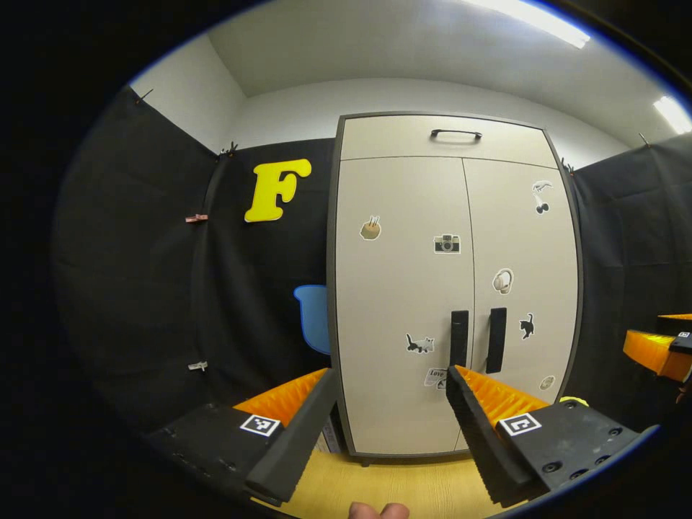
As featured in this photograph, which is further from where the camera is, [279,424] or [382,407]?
[382,407]

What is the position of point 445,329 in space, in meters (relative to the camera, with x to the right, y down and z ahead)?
(0.176, 0.147, 0.373)

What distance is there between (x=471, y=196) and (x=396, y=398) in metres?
0.49

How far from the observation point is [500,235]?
36.5 cm

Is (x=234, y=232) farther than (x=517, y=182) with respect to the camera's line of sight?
Yes

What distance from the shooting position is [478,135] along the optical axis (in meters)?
0.39

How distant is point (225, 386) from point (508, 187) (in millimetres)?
1311

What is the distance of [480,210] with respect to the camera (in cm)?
37.9

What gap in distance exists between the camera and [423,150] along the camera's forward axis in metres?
0.42

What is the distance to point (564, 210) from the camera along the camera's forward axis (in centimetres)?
33.0

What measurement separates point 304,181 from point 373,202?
586mm

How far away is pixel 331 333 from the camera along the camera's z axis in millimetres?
419

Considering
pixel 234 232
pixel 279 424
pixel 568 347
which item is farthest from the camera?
pixel 234 232

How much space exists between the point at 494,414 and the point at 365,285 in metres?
0.35

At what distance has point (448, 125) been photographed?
411mm

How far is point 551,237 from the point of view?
33.6 cm

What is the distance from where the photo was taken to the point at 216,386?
79.4cm

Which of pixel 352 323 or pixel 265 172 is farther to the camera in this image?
pixel 265 172

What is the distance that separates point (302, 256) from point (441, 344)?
2.070 ft

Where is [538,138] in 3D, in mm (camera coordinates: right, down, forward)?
(469, -370, 354)

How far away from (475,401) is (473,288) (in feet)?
1.09

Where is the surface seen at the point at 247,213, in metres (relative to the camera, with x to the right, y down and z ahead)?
(-0.420, -0.213, 0.893)

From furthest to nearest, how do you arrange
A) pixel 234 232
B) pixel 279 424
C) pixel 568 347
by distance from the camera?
pixel 234 232 > pixel 568 347 > pixel 279 424
